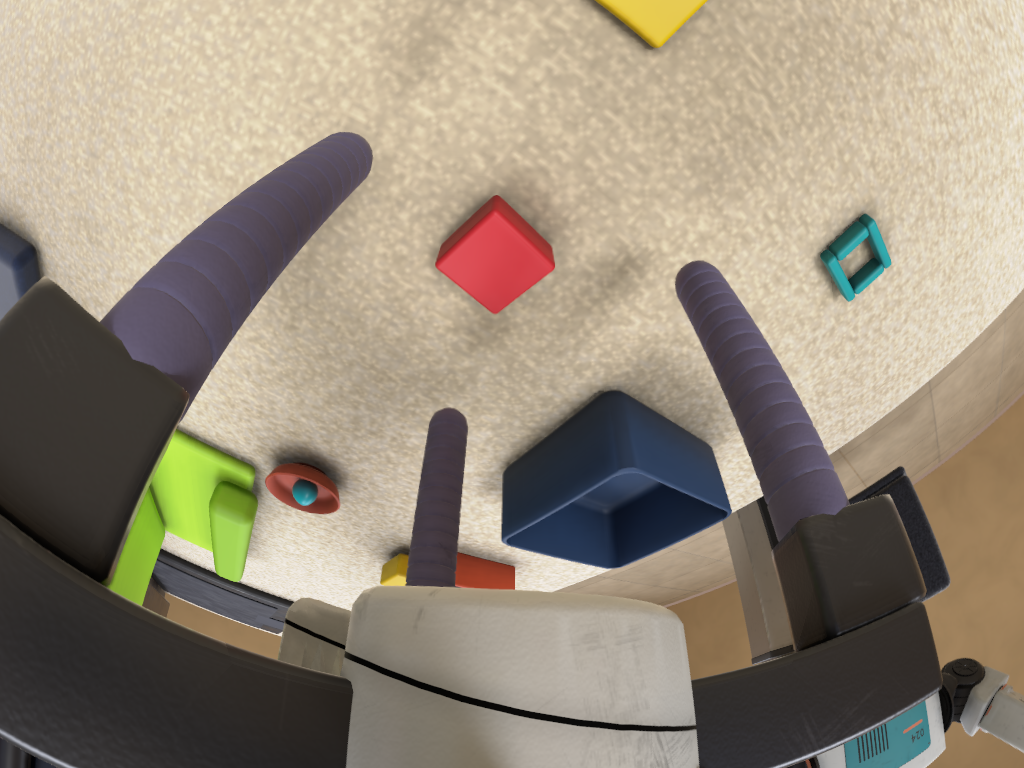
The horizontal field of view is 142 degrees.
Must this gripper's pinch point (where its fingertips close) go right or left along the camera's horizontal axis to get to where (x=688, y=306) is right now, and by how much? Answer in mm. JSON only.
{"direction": "right", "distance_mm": 57}

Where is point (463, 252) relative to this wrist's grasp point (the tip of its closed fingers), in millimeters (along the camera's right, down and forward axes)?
(-13, -15, 2)

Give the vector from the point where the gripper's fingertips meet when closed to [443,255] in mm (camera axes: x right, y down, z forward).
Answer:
(-20, -15, 4)

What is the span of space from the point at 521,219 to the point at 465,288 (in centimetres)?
3.3

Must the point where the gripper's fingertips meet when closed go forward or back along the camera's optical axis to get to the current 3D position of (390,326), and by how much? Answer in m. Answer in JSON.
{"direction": "forward", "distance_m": 0.047}

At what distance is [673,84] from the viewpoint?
0.352 ft

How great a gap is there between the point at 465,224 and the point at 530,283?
0.033 m

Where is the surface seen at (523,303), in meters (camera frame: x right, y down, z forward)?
(0.005, -0.035, 0.176)

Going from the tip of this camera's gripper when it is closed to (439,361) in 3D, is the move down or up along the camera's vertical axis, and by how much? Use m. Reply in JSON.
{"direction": "down", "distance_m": 0.020}

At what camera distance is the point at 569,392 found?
0.216 meters

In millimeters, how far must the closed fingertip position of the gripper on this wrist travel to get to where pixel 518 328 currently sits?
49

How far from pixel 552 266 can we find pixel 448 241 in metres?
0.040

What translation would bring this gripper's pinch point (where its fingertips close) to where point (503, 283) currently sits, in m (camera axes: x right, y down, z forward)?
(0.001, -0.006, 0.011)

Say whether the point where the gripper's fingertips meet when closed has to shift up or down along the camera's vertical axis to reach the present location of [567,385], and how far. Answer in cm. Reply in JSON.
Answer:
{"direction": "down", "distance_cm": 3.2}

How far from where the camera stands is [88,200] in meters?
0.117

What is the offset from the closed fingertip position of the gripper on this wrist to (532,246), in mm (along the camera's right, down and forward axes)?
(11, -17, 0)

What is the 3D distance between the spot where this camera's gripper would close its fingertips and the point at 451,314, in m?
0.049

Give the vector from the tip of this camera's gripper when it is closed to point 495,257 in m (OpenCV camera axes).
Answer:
(-0.002, -0.013, 0.003)

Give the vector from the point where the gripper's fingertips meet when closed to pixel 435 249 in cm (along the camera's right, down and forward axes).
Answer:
(-2.7, -2.3, 2.0)

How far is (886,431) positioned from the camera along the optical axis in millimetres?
1521
